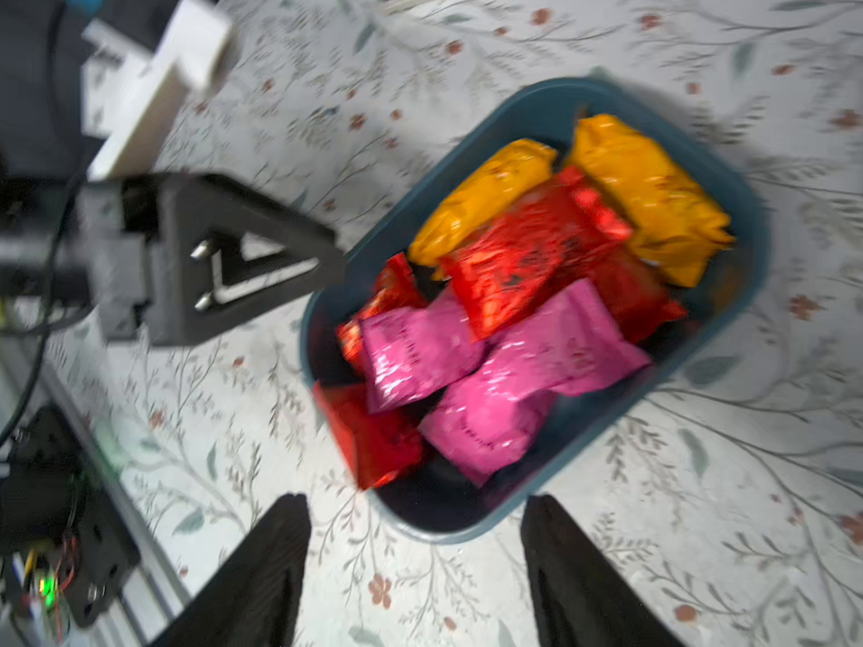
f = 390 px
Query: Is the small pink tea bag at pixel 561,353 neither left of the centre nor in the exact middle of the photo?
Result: yes
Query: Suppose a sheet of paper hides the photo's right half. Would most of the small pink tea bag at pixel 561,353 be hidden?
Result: yes
